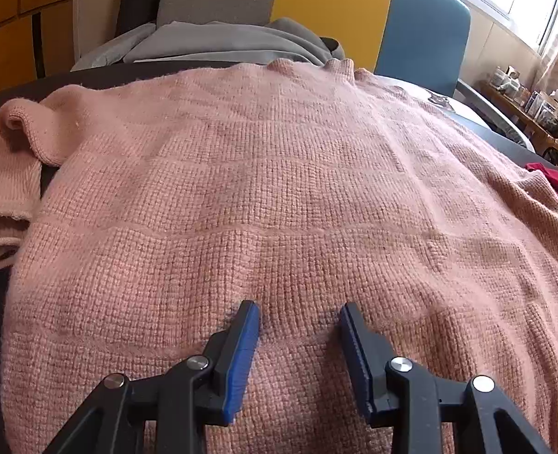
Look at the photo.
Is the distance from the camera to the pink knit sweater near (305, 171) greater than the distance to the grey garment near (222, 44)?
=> no
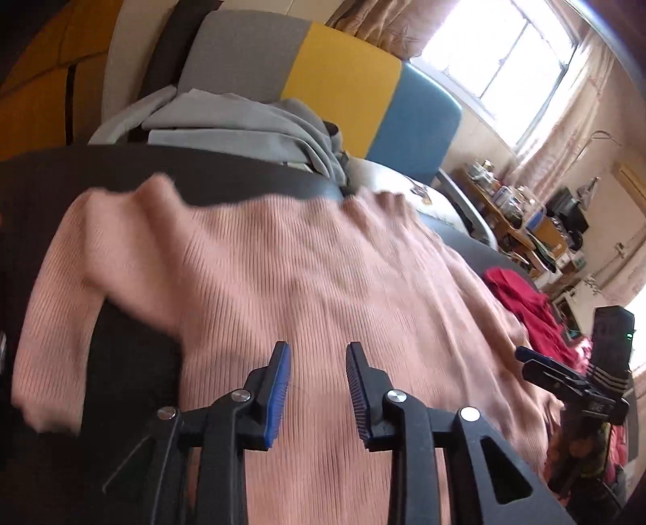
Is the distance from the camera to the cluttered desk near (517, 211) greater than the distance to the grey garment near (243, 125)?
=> yes
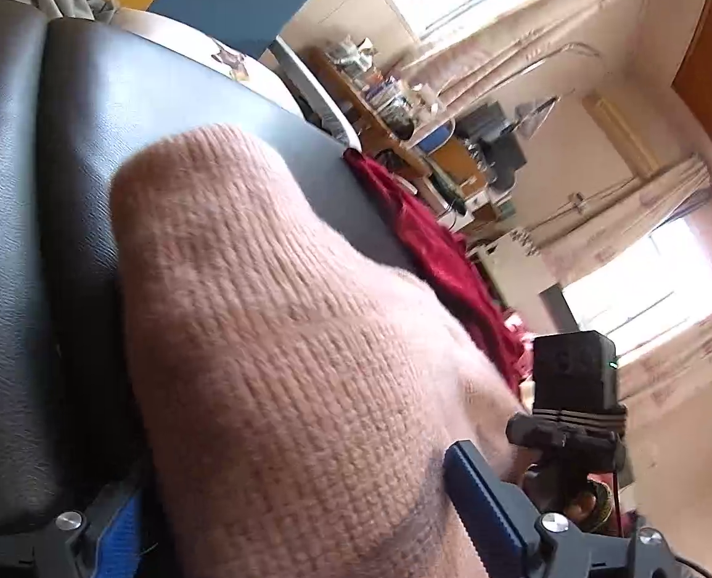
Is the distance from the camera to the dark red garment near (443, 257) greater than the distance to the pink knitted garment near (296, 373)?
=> yes
